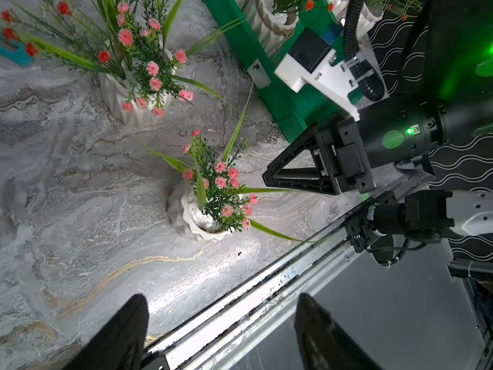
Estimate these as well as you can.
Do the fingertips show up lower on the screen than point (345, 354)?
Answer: no
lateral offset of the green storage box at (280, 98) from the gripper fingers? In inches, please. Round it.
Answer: right 4
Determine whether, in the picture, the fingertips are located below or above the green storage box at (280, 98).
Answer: below
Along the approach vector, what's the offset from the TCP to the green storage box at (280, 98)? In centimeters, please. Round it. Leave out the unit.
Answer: 35
